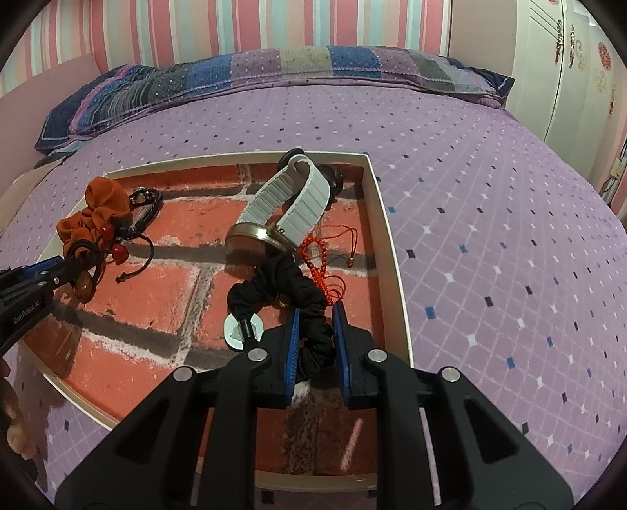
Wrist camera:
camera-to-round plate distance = Not in this picture.
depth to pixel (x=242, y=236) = 13.2 centimeters.
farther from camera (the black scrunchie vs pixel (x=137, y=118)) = Pixel (x=137, y=118).
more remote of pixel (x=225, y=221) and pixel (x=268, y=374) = Pixel (x=225, y=221).
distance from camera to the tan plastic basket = Not in the image.
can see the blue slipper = No.
